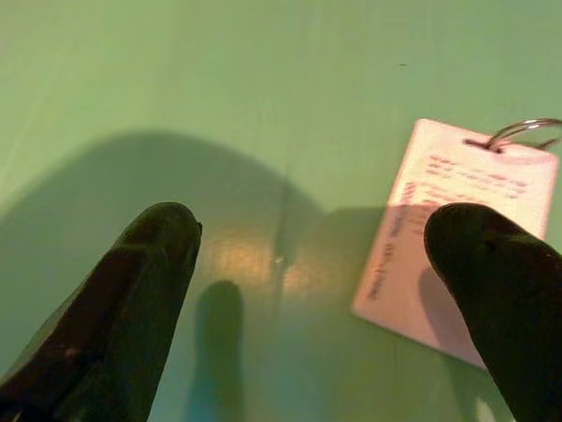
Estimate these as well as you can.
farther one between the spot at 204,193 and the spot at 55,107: the spot at 55,107
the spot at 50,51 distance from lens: 7.9 inches
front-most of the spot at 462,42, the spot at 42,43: the spot at 462,42
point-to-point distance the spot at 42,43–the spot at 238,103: 4.7 inches
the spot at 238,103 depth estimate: 6.7 inches
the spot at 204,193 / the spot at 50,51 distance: 5.0 inches
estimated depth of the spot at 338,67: 6.8 inches
